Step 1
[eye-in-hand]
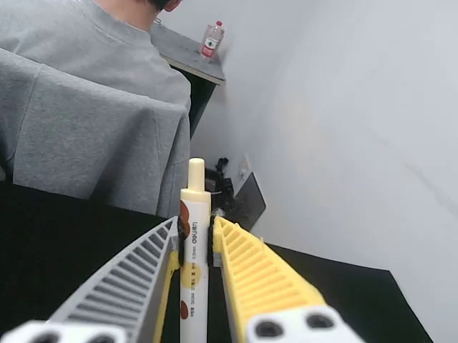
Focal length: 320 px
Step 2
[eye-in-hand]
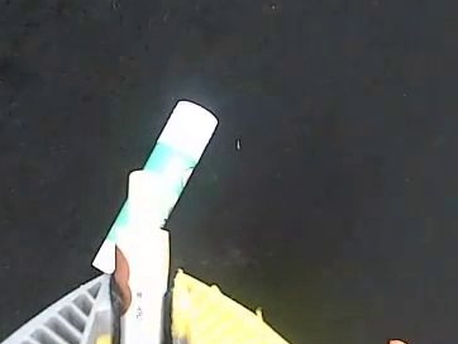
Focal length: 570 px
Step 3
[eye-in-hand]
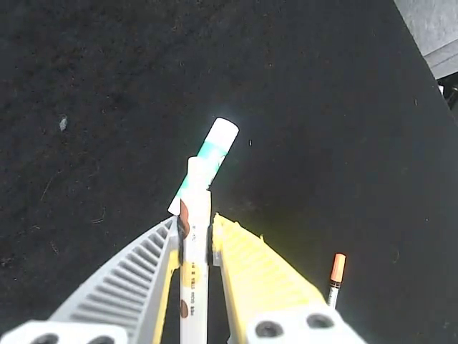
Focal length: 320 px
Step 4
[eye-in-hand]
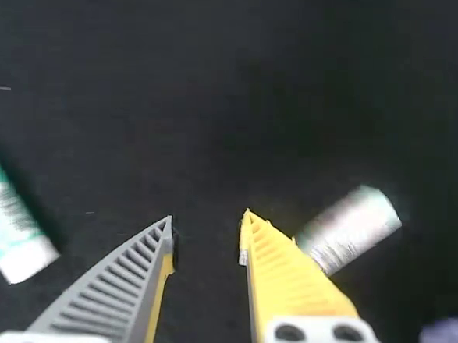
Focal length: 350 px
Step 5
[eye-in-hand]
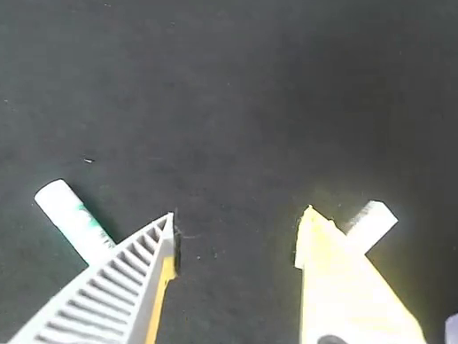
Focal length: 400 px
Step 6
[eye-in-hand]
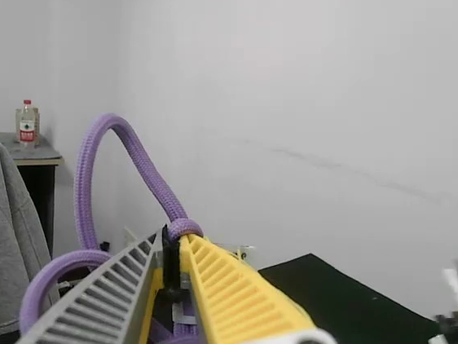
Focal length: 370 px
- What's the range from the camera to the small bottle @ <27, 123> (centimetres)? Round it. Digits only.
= 172
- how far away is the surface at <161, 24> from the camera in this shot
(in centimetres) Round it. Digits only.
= 124
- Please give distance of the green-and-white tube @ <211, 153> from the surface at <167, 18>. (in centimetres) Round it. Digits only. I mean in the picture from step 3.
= 11
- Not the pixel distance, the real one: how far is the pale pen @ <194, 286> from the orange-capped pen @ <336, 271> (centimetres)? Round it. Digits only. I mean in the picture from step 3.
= 23
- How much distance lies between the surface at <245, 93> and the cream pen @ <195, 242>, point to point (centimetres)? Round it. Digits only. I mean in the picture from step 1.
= 195
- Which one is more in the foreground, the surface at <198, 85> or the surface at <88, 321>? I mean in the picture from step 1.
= surface at <88, 321>
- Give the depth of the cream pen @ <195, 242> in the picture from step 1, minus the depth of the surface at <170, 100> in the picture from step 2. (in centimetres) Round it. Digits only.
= -12
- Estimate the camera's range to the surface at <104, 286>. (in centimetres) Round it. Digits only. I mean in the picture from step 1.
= 9
